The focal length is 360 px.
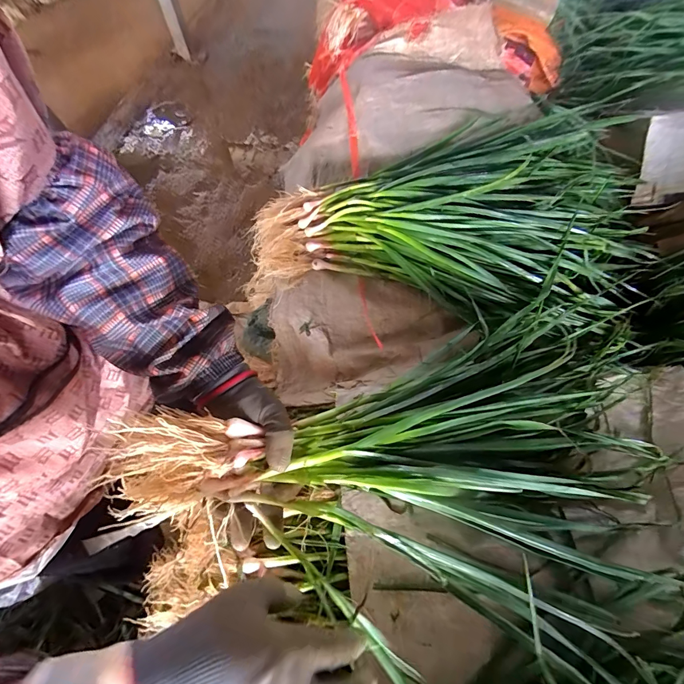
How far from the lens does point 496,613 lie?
1.156 ft

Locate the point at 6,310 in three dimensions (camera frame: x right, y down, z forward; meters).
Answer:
(-0.319, -0.030, 0.342)

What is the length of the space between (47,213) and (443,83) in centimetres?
72.3

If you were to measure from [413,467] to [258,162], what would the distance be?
1.935m

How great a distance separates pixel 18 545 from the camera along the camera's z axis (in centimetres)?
48.3

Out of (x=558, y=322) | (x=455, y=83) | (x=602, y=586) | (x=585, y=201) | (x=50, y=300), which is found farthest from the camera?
(x=455, y=83)

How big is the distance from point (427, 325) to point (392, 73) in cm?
53.9

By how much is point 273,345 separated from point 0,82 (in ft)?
1.511

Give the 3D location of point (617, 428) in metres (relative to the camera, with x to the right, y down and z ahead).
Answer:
(0.389, 0.122, 0.507)

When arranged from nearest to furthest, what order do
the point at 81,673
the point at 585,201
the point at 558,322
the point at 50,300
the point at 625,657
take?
the point at 81,673
the point at 50,300
the point at 625,657
the point at 558,322
the point at 585,201

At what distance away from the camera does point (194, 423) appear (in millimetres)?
314

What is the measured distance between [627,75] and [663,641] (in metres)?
0.938

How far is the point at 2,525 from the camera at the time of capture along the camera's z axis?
425 millimetres

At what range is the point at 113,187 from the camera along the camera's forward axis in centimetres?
30.5

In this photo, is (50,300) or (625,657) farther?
(625,657)

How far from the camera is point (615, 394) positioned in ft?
1.648

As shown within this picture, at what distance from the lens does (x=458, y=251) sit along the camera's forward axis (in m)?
0.556

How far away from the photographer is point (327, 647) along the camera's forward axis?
0.253 metres

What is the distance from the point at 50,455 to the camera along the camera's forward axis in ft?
1.326

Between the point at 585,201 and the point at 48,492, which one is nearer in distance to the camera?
the point at 48,492

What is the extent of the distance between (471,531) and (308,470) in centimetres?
21.0

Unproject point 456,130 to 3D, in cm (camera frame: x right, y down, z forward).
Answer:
(20.4, -37.7, 64.3)

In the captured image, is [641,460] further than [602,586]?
Yes
